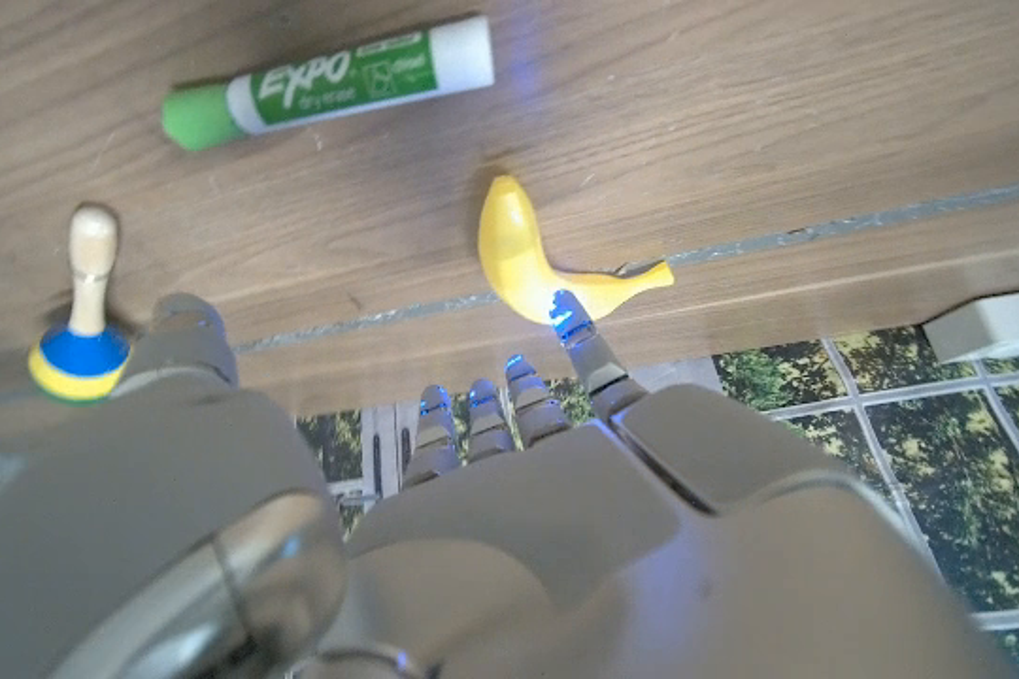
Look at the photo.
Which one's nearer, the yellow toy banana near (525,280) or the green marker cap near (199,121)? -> The green marker cap is closer to the camera.
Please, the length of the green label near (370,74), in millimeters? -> I'd guess 64 mm.
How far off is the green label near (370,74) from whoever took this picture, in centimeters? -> Somewhere near 14.1 cm.
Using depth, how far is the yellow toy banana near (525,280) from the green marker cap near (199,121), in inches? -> 6.4 in
